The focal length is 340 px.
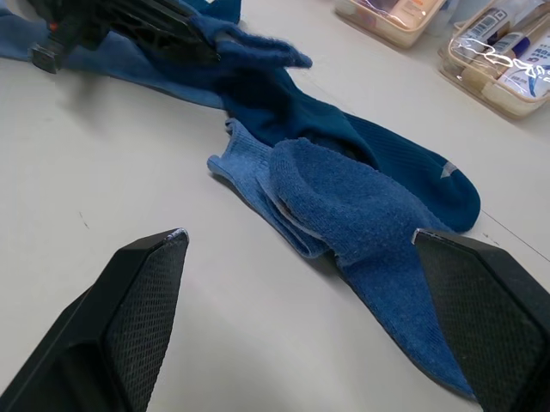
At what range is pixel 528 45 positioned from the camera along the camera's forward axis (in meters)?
0.35

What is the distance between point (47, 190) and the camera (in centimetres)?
16.0

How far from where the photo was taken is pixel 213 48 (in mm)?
206

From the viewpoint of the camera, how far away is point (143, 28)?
203 millimetres

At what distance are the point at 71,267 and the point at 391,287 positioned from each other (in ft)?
0.50

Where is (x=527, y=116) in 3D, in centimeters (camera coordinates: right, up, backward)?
(27.6, 9.7, -36.0)

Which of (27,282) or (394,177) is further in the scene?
(394,177)

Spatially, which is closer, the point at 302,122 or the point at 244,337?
the point at 244,337

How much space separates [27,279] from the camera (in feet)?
0.43

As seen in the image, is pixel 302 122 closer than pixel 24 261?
No

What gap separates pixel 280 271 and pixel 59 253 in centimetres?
10.0

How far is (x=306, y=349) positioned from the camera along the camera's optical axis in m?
0.15

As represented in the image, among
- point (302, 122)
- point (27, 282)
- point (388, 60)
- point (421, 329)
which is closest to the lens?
point (27, 282)

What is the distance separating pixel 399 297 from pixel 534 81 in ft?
1.06

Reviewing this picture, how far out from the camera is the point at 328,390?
0.456 ft

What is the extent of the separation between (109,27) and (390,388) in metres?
0.25

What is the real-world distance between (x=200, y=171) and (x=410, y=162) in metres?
0.15

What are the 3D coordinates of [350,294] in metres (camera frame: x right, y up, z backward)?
(0.039, -0.046, -0.171)

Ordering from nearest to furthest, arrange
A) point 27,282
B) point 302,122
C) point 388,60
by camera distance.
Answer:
point 27,282 → point 302,122 → point 388,60

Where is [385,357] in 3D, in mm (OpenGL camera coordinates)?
(52, -71, -155)

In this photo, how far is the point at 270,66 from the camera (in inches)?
8.18

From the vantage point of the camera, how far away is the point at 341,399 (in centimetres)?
13.8

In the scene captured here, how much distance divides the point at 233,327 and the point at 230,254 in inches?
1.43
